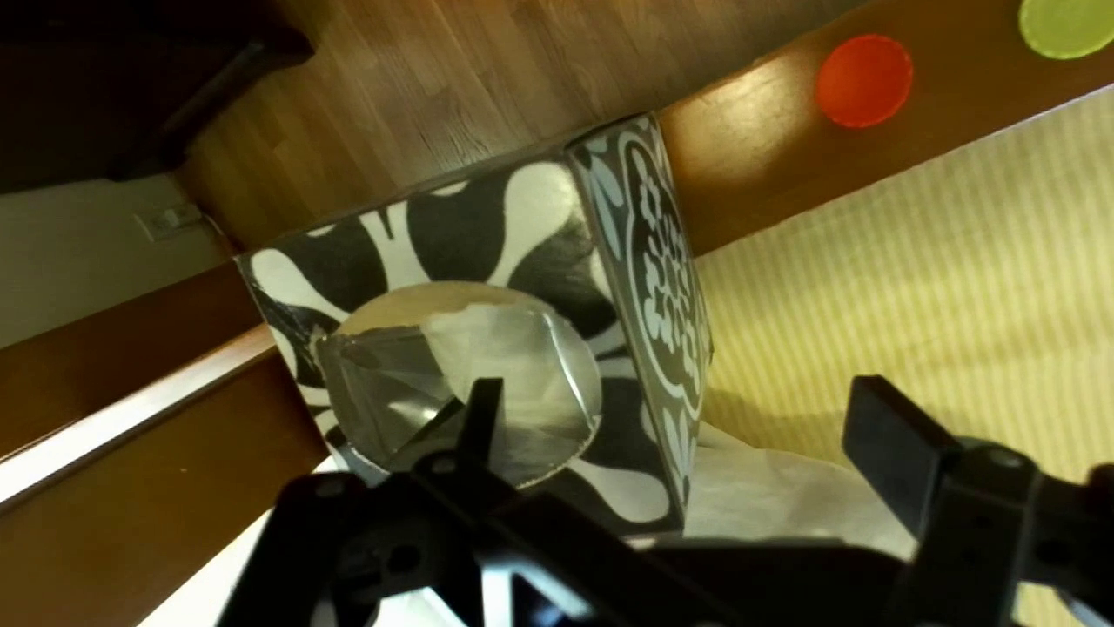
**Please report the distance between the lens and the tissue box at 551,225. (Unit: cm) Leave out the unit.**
15.5

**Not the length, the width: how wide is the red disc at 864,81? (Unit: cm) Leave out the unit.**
3.2

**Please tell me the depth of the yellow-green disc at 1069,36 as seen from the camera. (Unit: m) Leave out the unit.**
0.212

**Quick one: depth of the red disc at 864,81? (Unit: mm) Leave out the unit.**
234

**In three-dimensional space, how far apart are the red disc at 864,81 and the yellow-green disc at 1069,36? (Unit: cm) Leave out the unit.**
6.2

